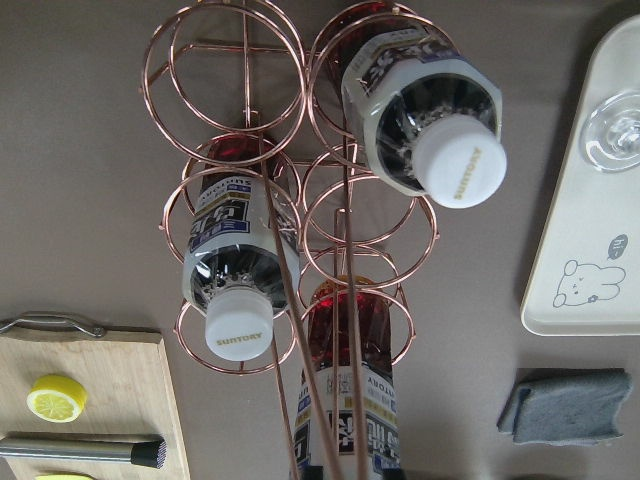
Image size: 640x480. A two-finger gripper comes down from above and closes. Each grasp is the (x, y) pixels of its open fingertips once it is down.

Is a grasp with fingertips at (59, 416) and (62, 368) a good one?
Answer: Yes

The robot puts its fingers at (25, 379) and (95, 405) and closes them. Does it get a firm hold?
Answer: Yes

